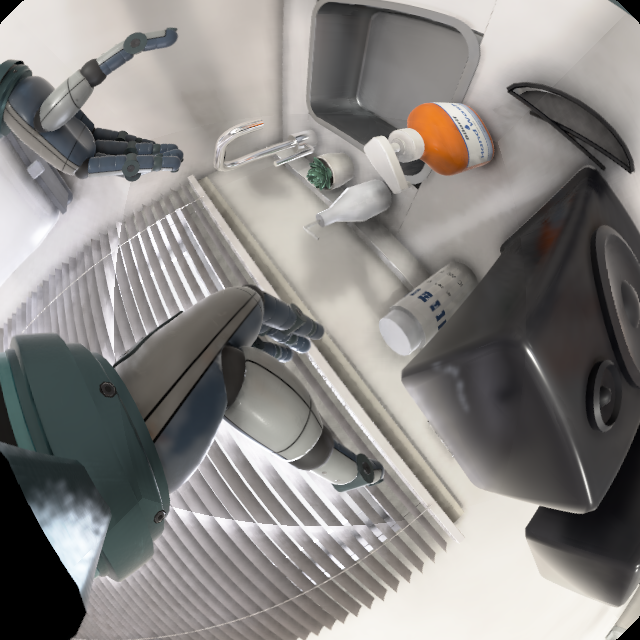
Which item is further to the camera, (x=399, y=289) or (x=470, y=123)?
(x=399, y=289)

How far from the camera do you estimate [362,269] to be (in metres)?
0.453

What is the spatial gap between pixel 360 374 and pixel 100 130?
1.447 ft

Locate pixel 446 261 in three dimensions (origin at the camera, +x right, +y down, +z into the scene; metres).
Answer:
(0.208, -0.096, 0.391)

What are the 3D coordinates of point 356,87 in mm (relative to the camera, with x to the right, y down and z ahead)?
(80, -509, 413)

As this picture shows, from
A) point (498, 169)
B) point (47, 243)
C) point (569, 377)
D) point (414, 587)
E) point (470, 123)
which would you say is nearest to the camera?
point (569, 377)

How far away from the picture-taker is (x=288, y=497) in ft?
0.932

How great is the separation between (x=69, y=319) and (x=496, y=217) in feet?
2.355

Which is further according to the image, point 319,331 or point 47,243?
point 47,243

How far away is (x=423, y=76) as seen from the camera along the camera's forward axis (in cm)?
29.4

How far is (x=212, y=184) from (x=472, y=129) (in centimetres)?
51.8

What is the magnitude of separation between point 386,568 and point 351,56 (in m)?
0.908

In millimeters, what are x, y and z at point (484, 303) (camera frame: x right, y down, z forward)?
(104, -10, 143)

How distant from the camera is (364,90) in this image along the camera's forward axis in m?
0.411

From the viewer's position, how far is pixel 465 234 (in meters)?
0.328

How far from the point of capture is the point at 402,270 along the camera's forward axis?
43.8 cm

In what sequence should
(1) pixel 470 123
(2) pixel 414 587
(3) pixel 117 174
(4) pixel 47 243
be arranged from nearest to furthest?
(3) pixel 117 174, (1) pixel 470 123, (2) pixel 414 587, (4) pixel 47 243

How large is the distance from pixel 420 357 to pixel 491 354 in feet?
0.253

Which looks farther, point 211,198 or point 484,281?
point 211,198

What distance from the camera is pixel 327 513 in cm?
28.2

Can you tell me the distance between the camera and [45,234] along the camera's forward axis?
25.7 cm

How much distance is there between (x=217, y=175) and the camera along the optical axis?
0.531 meters

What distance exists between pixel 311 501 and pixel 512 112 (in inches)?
20.33
